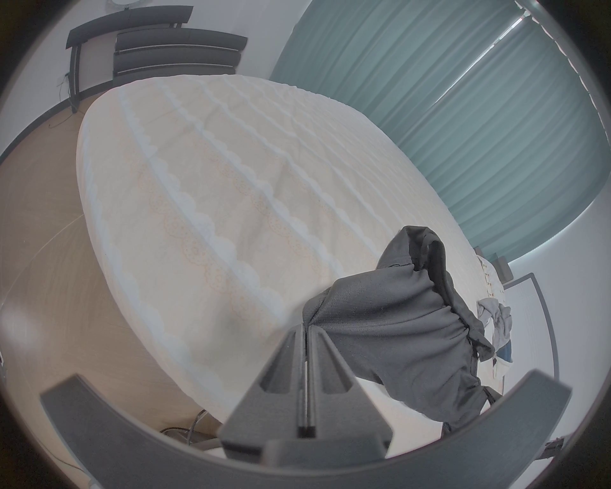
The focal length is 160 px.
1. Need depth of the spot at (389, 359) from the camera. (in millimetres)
152 mm.
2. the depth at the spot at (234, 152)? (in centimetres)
17.7 cm.
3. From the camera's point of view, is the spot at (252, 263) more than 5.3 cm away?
Yes.
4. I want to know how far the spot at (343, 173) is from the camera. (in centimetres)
28.6 cm.
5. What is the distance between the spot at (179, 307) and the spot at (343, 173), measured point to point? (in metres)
0.304 m.
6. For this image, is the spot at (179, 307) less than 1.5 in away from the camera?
No.
